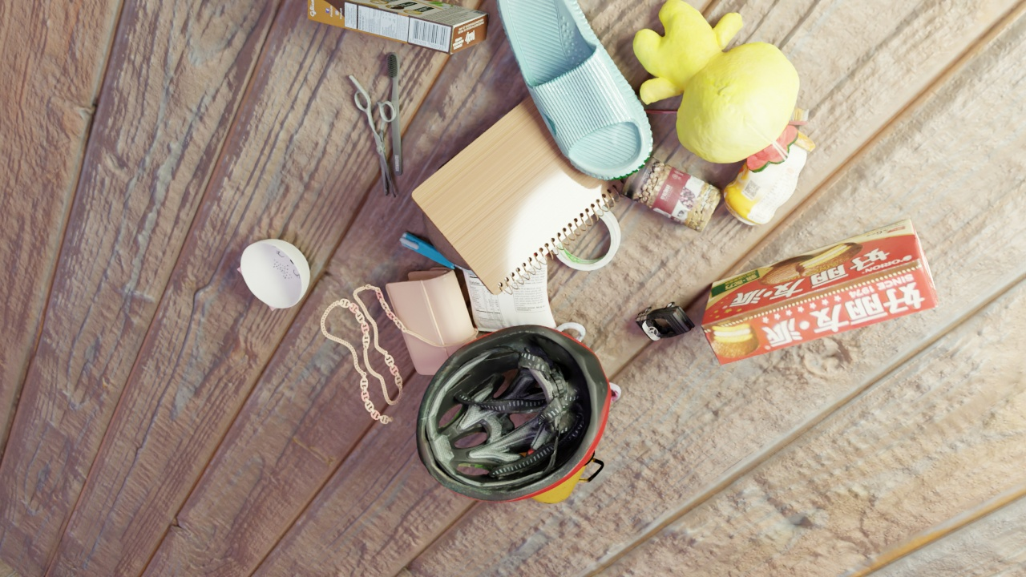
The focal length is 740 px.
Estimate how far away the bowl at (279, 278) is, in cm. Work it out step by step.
Edges: (238, 270), (310, 270)
True size across the line of sight ≈ 11.4 cm
Apparent size = 310 − 238 = 72 px
Distance from the camera = focal length × true size / apparent size = 740 × 11.4 / 72 = 117.2 cm
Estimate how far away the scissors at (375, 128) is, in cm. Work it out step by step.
Edges: (353, 75), (393, 196)
True size across the line of sight ≈ 17.5 cm
Apparent size = √((393 − 353)² + (196 − 75)²) = 127 px
Distance from the camera = focal length × true size / apparent size = 740 × 17.5 / 127 = 102.0 cm
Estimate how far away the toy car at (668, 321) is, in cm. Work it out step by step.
Edges: (639, 327), (687, 315)
True size across the line of sight ≈ 6.4 cm
Apparent size = √((687 − 639)² + (327 − 315)²) = 49 px
Distance from the camera = focal length × true size / apparent size = 740 × 6.4 / 49 = 96.7 cm
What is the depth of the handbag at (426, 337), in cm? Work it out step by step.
Edges: (332, 341), (454, 270)
True size across the line of sight ≈ 19.9 cm
Apparent size = √((454 − 332)² + (341 − 270)²) = 141 px
Distance from the camera = focal length × true size / apparent size = 740 × 19.9 / 141 = 104.4 cm
